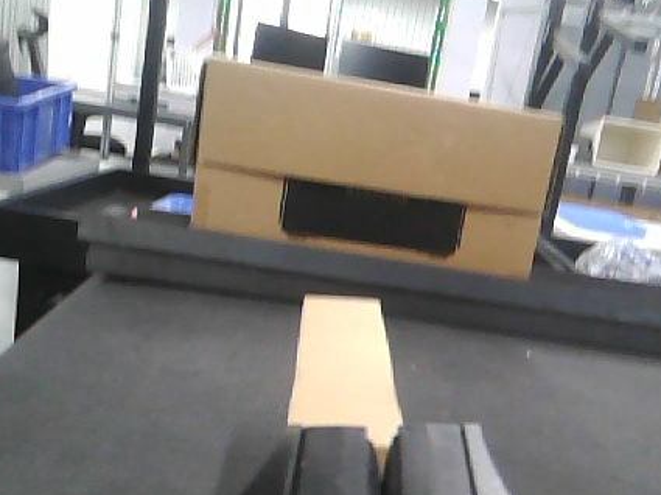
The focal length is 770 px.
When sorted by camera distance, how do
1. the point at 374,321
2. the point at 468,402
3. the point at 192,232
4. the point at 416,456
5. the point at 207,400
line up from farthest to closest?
the point at 192,232 > the point at 468,402 > the point at 207,400 > the point at 374,321 > the point at 416,456

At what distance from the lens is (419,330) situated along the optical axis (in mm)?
977

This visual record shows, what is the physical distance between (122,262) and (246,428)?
1.473ft

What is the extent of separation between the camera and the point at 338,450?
0.340 ft

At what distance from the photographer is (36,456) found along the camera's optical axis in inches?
22.70

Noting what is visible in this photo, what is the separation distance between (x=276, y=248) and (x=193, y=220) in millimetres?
122

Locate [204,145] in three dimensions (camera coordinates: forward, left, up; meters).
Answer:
(0.985, 0.160, 0.129)

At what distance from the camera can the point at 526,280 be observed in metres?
1.02

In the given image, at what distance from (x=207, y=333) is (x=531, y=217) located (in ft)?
1.51

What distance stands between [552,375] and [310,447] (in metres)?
0.83

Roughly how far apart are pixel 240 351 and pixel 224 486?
27.6 centimetres

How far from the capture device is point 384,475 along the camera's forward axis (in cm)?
10.0

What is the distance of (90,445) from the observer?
1.970 ft

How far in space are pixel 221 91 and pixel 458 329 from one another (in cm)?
42.7

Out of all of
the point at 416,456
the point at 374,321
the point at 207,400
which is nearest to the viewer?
the point at 416,456

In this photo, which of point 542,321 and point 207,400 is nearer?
point 207,400

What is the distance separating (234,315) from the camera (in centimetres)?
94.9

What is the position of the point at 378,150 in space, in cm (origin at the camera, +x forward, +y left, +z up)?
(97.2, -6.0, 12.3)

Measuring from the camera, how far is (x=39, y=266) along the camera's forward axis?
145.0 centimetres

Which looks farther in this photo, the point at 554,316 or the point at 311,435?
the point at 554,316

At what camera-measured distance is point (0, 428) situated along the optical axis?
2.018ft

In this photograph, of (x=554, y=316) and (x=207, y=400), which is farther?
(x=554, y=316)

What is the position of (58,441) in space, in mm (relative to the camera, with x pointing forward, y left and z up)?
(604, 209, -149)
